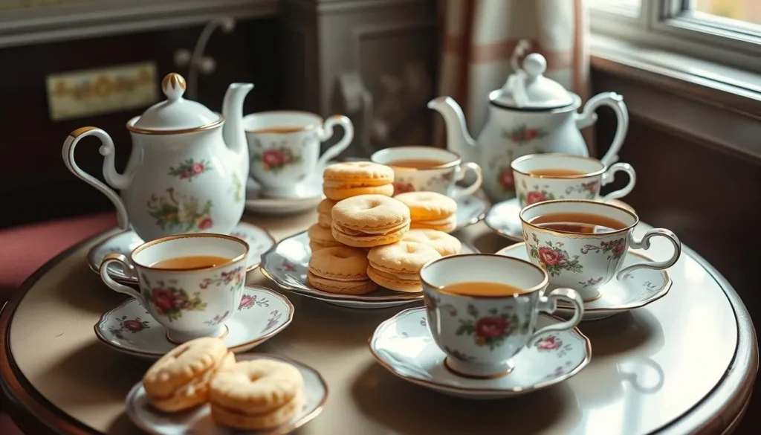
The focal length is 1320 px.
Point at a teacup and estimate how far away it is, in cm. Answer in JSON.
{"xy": [488, 316], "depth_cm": 87.8}
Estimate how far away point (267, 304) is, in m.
1.00
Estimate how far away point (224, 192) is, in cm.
109.9
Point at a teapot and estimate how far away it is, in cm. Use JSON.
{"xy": [527, 123], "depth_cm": 120.0}
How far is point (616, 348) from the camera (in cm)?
96.1
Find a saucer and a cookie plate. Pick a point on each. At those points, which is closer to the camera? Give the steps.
Saucer: pixel (432, 372), depth: about 90.7 cm
Cookie plate: pixel (295, 276), depth: about 105.0 cm
Depths: 90.7 < 105.0
Answer: saucer
